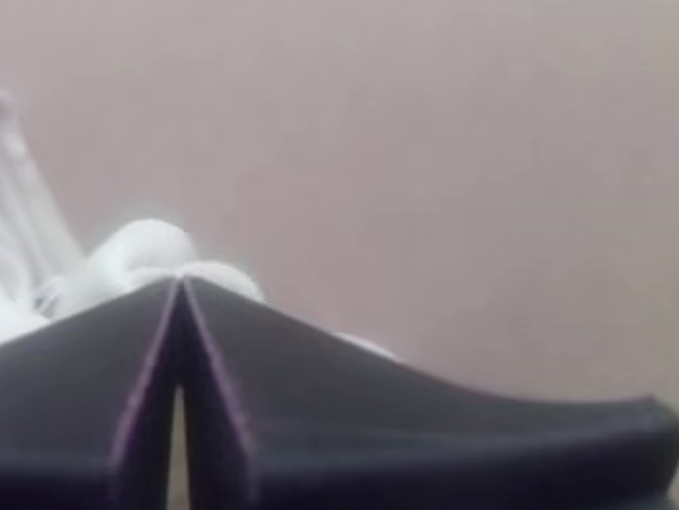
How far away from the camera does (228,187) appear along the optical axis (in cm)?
29.3

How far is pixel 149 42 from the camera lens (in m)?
0.302

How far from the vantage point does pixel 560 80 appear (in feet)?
0.967

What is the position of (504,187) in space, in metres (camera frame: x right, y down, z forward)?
(0.068, -0.026, 0.289)

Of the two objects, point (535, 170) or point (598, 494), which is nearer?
point (598, 494)

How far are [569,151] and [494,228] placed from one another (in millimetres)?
47

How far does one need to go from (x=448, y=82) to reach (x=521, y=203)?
0.060m

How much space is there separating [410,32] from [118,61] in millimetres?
131

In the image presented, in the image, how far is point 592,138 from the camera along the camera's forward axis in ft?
0.955

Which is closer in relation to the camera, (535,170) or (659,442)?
(659,442)

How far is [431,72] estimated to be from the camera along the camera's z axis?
0.973 feet

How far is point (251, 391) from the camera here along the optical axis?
0.059 meters

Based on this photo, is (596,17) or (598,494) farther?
(596,17)

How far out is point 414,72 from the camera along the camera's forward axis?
0.974 ft

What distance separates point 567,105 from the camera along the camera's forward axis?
0.293 m

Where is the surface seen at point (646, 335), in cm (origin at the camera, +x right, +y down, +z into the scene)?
(12.9, 3.8, 28.0)

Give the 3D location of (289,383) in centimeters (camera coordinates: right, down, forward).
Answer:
(-0.4, 1.1, 6.2)

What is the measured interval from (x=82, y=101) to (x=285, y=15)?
0.324 feet

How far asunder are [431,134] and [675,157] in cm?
11.1

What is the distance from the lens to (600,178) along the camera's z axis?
11.37 inches

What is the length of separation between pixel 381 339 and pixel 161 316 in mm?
205
